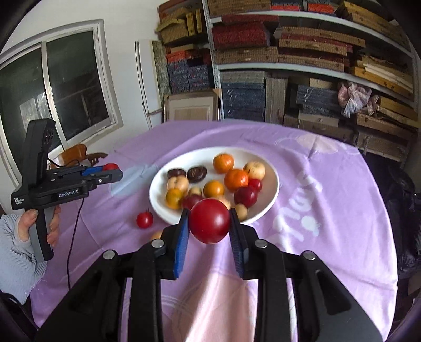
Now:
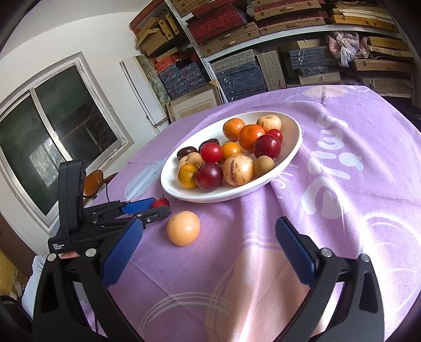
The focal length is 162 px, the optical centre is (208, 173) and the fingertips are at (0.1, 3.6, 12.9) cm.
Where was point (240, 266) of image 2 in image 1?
[204, 284]
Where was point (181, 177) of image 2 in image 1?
[168, 198]
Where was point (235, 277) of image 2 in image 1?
[198, 291]
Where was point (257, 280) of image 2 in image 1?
[214, 296]
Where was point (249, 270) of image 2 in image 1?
[209, 289]
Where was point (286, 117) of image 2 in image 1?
[271, 169]
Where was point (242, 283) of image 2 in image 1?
[203, 296]
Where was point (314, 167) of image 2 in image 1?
[277, 225]
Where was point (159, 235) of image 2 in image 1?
[139, 242]
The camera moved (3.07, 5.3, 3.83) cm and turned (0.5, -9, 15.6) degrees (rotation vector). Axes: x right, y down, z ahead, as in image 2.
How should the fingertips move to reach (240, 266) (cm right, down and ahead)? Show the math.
In image 1: (204, 284)
Lens distortion: too large to triangulate
Estimated depth ≈ 12.7 cm
Right of the camera ≈ 2.9 cm
Down from the camera ≈ 8.4 cm
Offset = (right, down, depth) - fingertips = (2.9, 8.4, 12.7) - (0.1, 3.6, 12.9) = (2.8, 4.8, -0.2) cm
Would closing now pinch that exact spot? no
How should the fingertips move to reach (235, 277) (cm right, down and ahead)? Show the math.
In image 1: (198, 291)
Lens distortion: too large to triangulate
Estimated depth ≈ 12.3 cm
Right of the camera ≈ 2.4 cm
Down from the camera ≈ 9.4 cm
Offset = (right, down, depth) - fingertips = (2.4, 9.4, 12.3) - (0.1, 3.6, 12.9) = (2.3, 5.8, -0.6) cm
Would closing now pinch that exact spot? no
